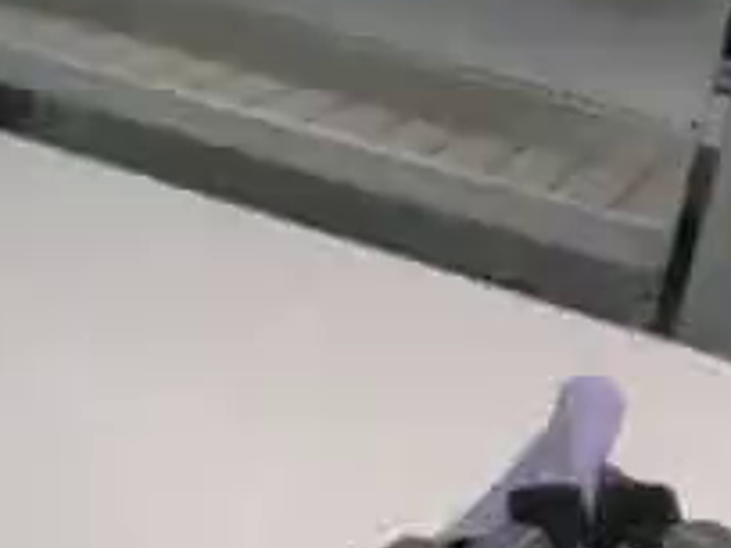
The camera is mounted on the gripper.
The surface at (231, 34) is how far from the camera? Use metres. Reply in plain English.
It's roughly 1.33m from the lens.
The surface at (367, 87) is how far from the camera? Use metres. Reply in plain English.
It's roughly 1.22m from the lens.
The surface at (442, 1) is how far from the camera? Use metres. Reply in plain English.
It's roughly 1.35m from the lens.
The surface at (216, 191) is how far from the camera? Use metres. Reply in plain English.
It's roughly 1.49m from the lens.
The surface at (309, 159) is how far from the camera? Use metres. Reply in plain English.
It's roughly 1.05m from the lens.
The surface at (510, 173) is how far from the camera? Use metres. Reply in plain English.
It's roughly 1.04m from the lens.
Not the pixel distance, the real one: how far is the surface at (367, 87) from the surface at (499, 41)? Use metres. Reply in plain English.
That's roughly 0.20m.
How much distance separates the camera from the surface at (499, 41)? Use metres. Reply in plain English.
Roughly 1.33m from the viewpoint.
